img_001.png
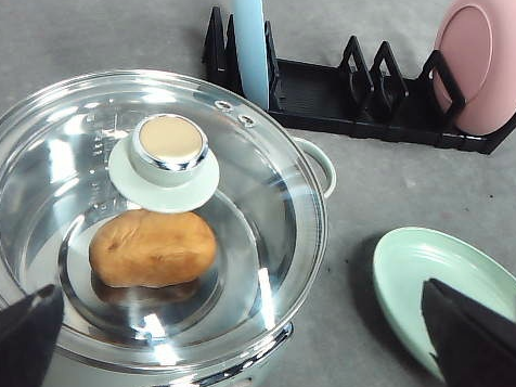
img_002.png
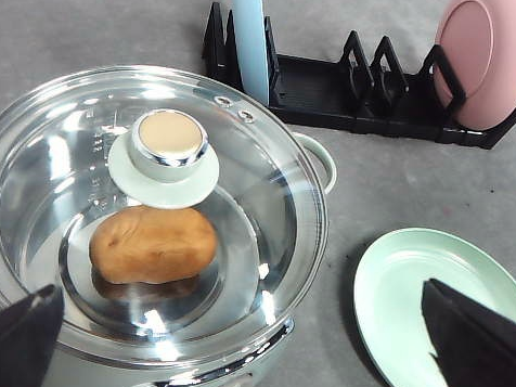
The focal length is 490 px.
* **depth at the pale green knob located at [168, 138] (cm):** 29.5
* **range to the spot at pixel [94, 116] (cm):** 39.0
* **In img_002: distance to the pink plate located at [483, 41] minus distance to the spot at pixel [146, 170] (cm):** 28.4
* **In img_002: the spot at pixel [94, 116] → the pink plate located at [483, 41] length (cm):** 45.3
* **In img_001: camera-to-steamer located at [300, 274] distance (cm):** 33.6
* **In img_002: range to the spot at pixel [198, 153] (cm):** 29.6
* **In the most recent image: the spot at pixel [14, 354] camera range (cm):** 9.0
